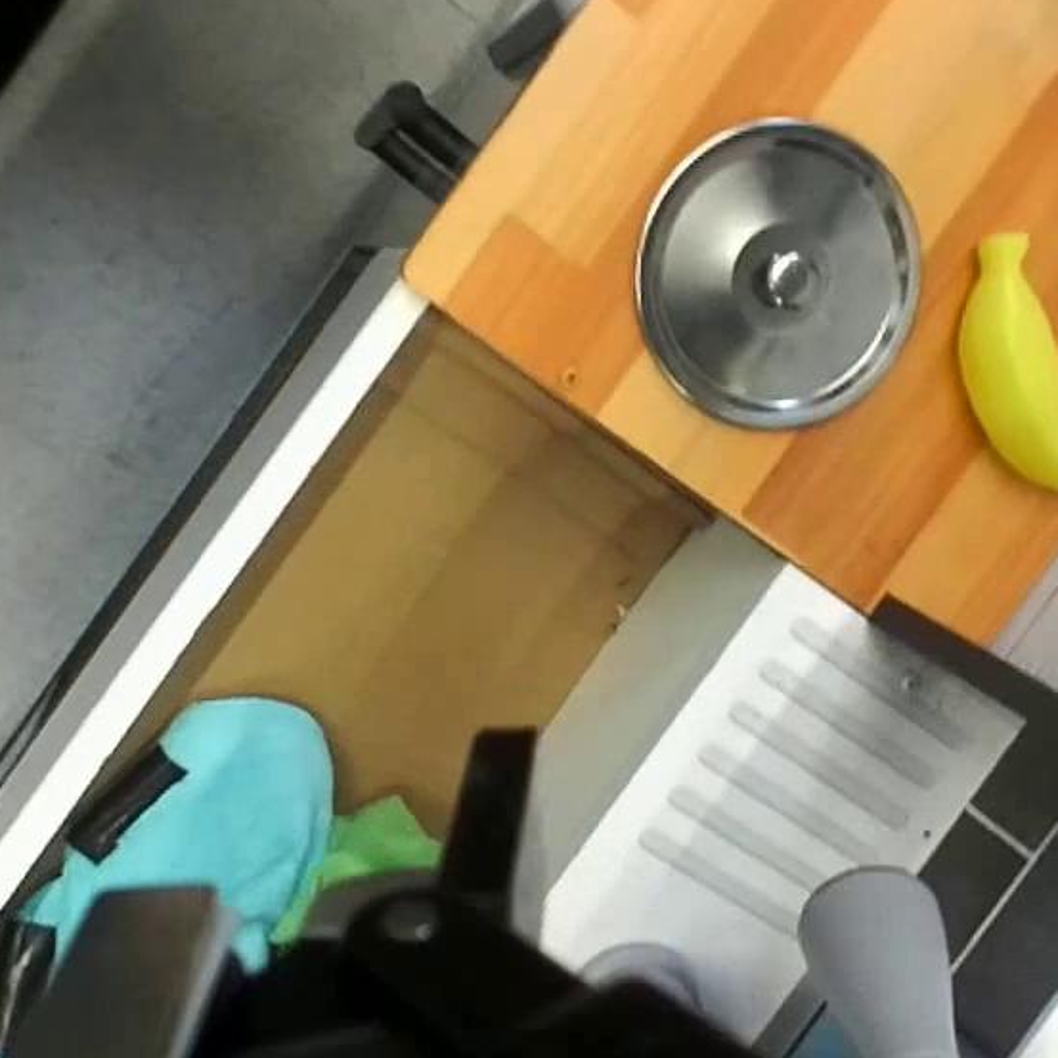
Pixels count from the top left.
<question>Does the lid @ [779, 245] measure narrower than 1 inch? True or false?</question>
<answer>False.</answer>
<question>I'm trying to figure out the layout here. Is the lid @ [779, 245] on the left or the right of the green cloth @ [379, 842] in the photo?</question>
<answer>Right.</answer>
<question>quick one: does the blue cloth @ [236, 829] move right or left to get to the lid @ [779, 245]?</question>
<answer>Right.</answer>
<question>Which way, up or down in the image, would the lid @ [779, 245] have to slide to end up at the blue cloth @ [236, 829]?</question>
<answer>Down.</answer>
